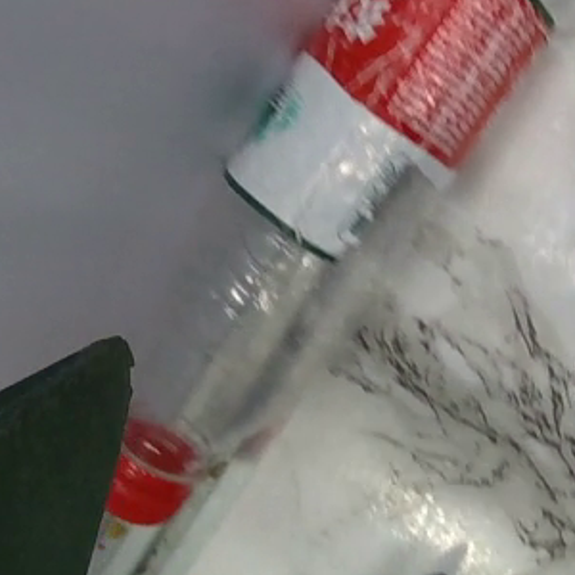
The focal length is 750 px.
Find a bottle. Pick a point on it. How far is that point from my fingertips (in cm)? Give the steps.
Where the fingertips would meet: at (353, 359), depth ≈ 14.9 cm
Bottle: at (443, 14), depth ≈ 18.2 cm
Ahead = object depth − fingertip depth = 18.2 − 14.9 = 3.3 cm
Right of the fingertips ≈ 2.0 cm
Down from the fingertips ≈ -7.9 cm
Distance = √(ahead² + right² + down²) = √(3.3² + 2.0² + (-7.9)²) = 8.8 cm
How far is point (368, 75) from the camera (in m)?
0.185
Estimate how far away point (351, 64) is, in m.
0.187
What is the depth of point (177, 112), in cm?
18.2
